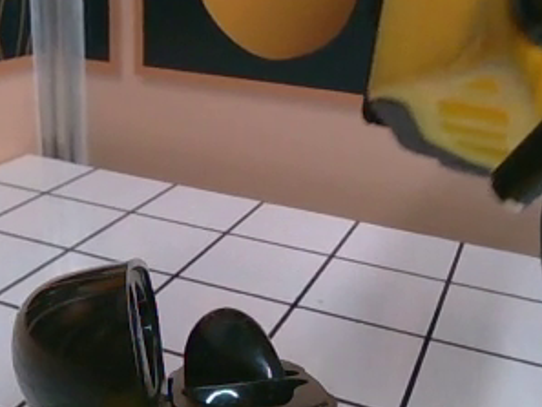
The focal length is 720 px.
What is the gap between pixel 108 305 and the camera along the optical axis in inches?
3.08

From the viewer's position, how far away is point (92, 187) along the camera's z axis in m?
0.75

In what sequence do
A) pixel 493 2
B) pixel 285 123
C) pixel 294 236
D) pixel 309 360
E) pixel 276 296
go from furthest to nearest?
pixel 285 123
pixel 294 236
pixel 276 296
pixel 309 360
pixel 493 2

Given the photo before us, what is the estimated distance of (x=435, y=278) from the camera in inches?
23.69

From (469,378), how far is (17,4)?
61.3 centimetres

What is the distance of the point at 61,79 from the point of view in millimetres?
841

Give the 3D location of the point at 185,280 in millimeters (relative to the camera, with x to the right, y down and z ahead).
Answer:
(-68, 60, 565)

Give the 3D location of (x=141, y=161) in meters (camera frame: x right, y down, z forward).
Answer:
(-0.154, -0.050, 0.857)

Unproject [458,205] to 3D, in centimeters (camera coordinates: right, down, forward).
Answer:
(18.9, 0.2, 73.5)

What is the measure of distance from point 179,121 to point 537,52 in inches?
29.95

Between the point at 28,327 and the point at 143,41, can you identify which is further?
the point at 143,41

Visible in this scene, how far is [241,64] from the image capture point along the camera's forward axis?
780 mm

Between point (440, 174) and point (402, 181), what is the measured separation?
39mm

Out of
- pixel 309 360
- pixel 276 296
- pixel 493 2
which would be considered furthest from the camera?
pixel 276 296

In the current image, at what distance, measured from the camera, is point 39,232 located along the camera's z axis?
0.63 meters

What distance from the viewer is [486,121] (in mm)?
104

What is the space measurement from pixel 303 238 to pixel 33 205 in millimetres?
263

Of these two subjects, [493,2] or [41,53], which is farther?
[41,53]

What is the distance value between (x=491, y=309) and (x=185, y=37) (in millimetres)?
441

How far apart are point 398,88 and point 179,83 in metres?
0.73

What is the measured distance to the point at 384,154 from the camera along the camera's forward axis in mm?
751

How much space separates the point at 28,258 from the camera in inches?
22.96

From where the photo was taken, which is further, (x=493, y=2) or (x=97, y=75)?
(x=97, y=75)
